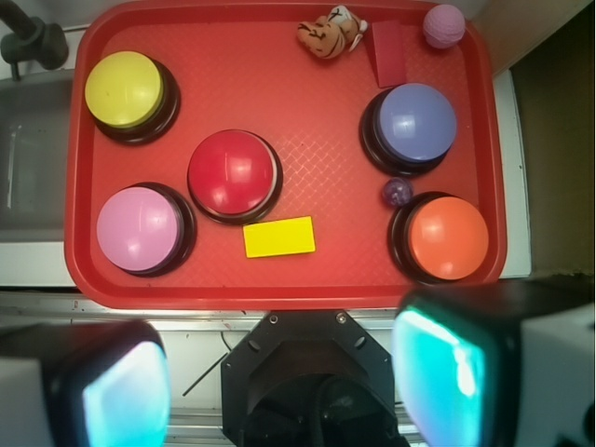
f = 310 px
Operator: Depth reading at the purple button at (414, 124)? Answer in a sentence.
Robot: Seen from the camera, the purple button at (414, 124) lies at a depth of 26.3 centimeters.
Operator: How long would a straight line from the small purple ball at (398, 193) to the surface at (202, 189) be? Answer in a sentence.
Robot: The vector from the small purple ball at (398, 193) to the surface at (202, 189) has a length of 17.0 centimeters.
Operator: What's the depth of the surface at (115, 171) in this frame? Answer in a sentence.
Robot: The depth at the surface at (115, 171) is 29.7 centimeters.
